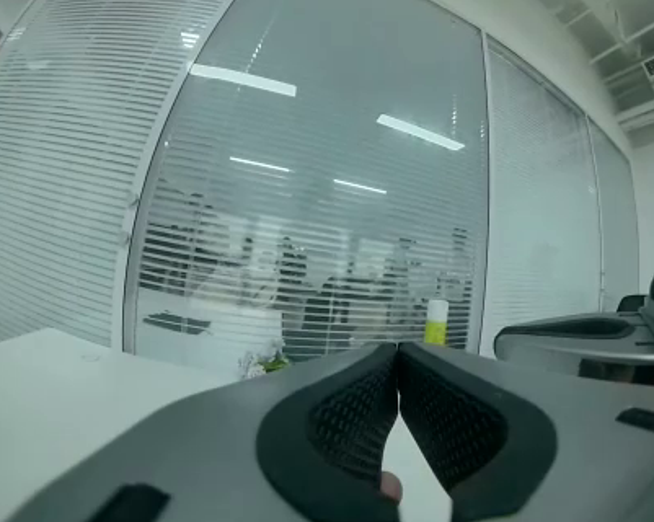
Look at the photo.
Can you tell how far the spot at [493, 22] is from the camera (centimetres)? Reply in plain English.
From the viewpoint of this photo, the spot at [493, 22] is 77.2 centimetres away.
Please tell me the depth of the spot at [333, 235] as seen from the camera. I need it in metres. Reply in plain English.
Relative to the camera, the spot at [333, 235] sits at a depth of 0.655 metres.
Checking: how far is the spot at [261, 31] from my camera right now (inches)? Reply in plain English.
The distance from the camera to the spot at [261, 31] is 23.5 inches.
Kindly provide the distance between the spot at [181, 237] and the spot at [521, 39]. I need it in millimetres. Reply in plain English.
Between the spot at [181, 237] and the spot at [521, 39], the distance is 1967 millimetres.
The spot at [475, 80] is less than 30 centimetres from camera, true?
No.
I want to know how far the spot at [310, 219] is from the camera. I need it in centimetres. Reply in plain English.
The spot at [310, 219] sits 64.5 centimetres from the camera.
